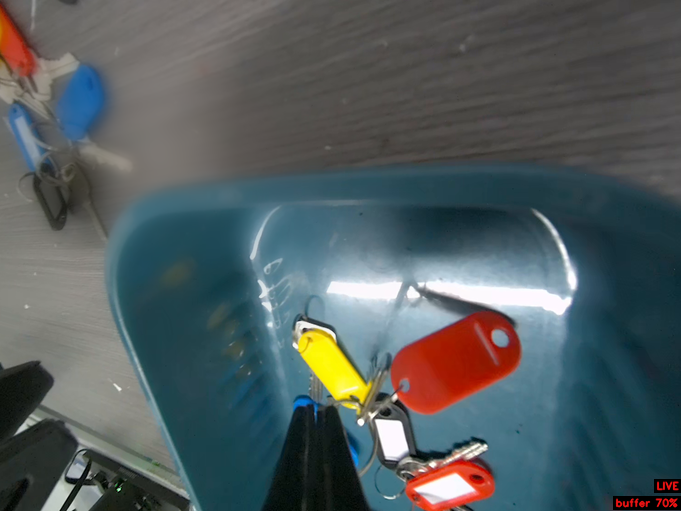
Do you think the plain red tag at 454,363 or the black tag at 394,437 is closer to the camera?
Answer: The plain red tag.
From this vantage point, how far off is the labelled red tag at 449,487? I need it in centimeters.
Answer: 16.2 cm.
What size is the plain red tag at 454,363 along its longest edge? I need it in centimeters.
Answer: 5.3 cm.
